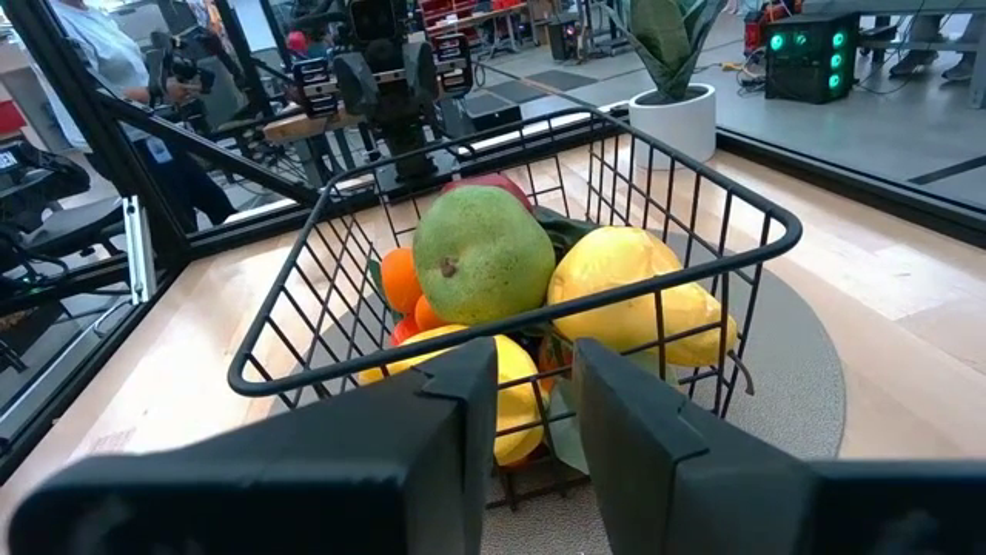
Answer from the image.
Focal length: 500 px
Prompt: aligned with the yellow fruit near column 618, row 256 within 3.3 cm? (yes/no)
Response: no

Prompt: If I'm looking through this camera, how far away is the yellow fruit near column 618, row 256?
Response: 24.6 cm

